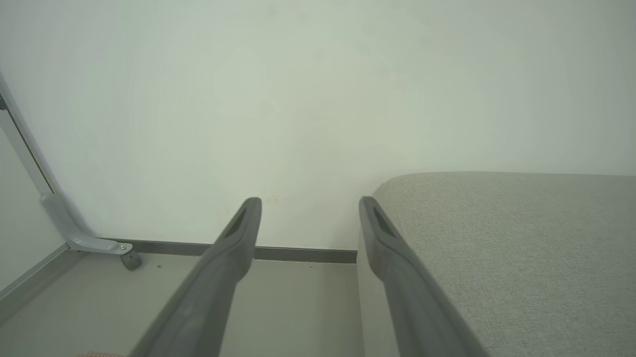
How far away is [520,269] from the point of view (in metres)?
0.239

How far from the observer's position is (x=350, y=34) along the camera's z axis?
45.3 cm

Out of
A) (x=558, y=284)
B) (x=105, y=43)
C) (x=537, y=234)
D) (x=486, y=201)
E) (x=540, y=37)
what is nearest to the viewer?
(x=558, y=284)

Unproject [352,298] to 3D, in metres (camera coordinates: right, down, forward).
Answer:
(0.088, 0.302, 0.602)

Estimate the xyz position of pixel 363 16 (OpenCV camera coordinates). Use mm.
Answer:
(78, -278, 438)

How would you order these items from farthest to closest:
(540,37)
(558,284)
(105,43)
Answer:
1. (105,43)
2. (540,37)
3. (558,284)

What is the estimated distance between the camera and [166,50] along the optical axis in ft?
1.639

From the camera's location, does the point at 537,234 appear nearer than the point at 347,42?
Yes

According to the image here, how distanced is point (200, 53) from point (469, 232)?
21.83 inches

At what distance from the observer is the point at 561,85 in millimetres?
446

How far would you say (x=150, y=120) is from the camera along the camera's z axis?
0.573 metres

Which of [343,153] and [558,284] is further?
[343,153]

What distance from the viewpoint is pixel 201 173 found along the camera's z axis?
0.624 metres

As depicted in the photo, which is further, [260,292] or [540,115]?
[260,292]

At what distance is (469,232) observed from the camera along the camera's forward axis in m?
0.296

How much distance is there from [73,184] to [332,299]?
2.612 ft

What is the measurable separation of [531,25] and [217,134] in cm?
62.8

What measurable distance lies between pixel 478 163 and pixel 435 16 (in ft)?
0.995

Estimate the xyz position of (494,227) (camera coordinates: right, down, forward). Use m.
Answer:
(0.218, 0.061, 0.297)

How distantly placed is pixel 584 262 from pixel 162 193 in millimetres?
821

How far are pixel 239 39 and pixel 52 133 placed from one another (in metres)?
0.573

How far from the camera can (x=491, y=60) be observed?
444 mm

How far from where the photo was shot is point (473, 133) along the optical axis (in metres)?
0.505
